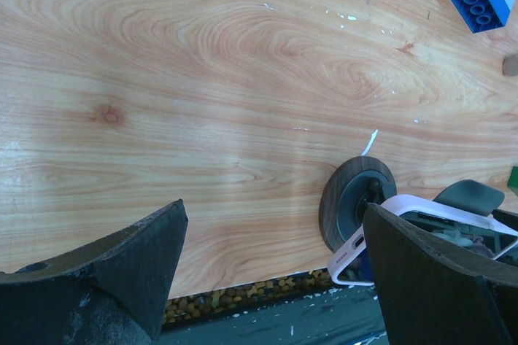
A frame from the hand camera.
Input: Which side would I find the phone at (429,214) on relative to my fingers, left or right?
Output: right
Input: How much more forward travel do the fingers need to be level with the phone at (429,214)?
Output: 14 mm
